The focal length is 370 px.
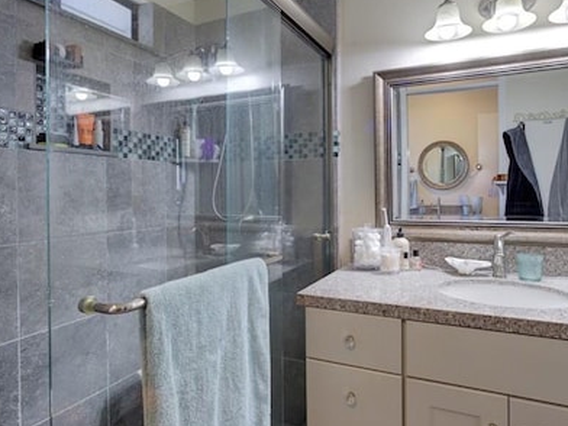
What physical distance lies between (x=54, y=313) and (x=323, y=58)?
1473 mm

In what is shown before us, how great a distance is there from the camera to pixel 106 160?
129cm

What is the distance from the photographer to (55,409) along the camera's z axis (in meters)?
1.19

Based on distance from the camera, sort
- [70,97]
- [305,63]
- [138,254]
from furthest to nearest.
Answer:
1. [305,63]
2. [138,254]
3. [70,97]

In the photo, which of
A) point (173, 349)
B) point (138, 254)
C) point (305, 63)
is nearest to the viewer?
point (173, 349)

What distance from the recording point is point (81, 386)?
1256 millimetres

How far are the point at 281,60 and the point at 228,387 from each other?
1.18m

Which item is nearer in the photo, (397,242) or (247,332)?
(247,332)

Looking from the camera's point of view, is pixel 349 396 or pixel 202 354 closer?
pixel 202 354

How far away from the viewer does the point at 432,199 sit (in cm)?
157

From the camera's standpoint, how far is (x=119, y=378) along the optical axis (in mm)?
1292

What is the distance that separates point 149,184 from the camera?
4.94 feet

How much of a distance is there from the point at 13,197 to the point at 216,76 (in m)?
0.76

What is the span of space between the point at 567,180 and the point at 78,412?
1.87 m

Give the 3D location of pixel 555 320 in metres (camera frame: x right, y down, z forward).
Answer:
(0.71, 0.28, 0.92)

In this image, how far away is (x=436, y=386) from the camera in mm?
1075

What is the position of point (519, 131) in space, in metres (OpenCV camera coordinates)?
(0.94, -0.33, 1.39)

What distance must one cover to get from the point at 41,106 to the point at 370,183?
1.30 m

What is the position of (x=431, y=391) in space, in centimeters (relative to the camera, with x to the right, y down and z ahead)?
(44, 52, 108)

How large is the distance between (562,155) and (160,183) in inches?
61.8

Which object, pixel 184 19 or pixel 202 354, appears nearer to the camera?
pixel 202 354

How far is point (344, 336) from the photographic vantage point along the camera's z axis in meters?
1.21

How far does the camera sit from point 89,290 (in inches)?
44.2
